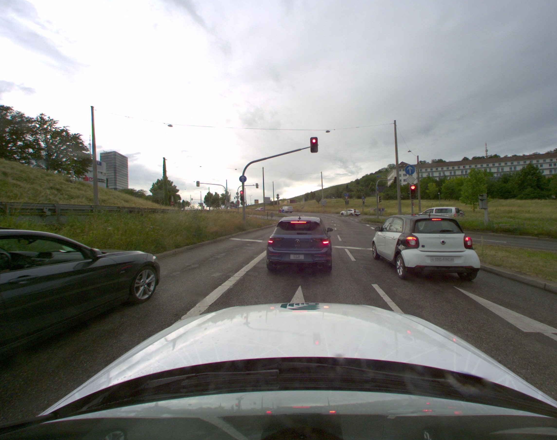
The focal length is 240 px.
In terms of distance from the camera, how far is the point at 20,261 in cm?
340

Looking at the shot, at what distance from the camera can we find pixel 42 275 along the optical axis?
2819 millimetres

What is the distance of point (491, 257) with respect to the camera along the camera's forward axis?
6.88m

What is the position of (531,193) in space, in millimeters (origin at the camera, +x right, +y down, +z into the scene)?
(72790, -7519, 62467)

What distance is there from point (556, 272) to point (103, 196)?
40961 millimetres

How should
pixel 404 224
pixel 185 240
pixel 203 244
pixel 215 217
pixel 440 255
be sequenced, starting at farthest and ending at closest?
pixel 215 217 → pixel 203 244 → pixel 185 240 → pixel 404 224 → pixel 440 255

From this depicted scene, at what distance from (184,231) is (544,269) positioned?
12207 mm

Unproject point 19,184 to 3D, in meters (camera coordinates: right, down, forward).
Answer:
(-24.07, -3.29, 24.00)

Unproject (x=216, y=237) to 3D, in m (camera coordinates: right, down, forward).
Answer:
(-3.36, 0.94, 13.33)

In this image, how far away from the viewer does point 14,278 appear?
258cm

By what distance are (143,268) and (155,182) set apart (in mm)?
80179

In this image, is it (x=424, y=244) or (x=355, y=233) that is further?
(x=355, y=233)

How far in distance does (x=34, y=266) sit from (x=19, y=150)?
168ft

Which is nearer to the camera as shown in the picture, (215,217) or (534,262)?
(534,262)

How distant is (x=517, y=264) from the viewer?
5.90 meters

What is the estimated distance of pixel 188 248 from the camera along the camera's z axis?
10104 millimetres

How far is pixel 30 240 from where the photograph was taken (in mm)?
2922

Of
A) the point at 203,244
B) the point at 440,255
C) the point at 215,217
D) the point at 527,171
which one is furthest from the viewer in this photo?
the point at 527,171

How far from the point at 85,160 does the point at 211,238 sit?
4251 centimetres

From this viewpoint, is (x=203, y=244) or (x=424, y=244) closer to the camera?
(x=424, y=244)

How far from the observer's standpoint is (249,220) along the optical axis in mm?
21148

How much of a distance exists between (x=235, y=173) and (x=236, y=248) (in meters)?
10.3

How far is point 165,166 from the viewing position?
48833mm
